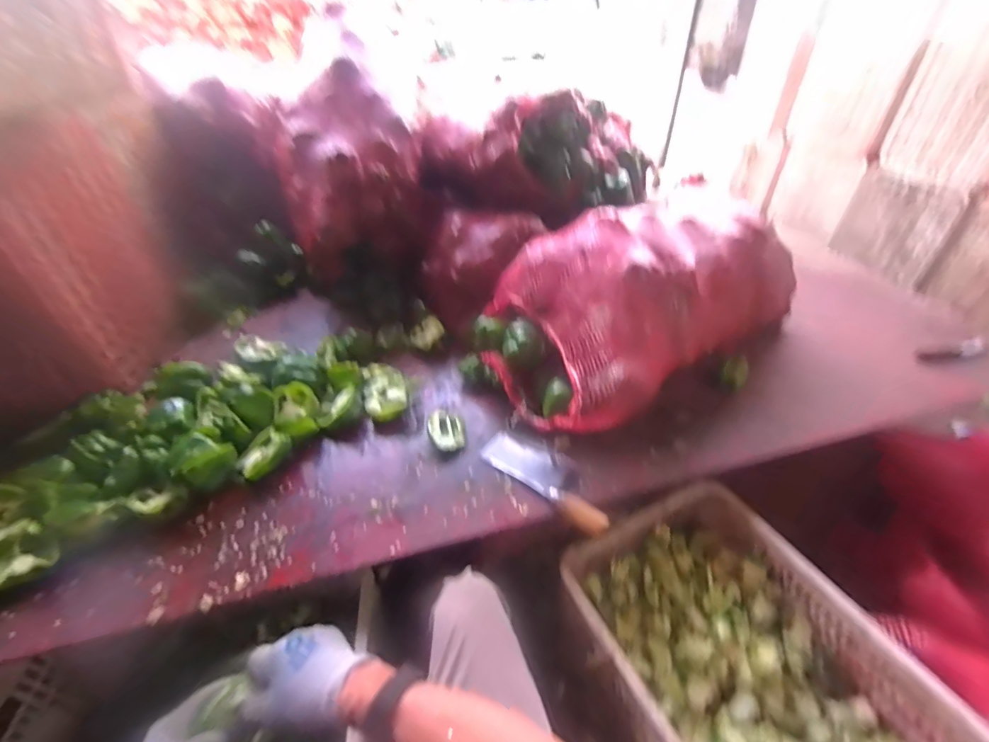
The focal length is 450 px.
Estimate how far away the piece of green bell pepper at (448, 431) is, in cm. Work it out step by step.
Edges: (446, 410), (446, 453)
Actual span ≈ 8.2 cm
Span in pixels = 453 - 410 = 43 px
Distance = focal length × actual span / span in pixels = 450 × 8.2 / 43 = 85.8 cm
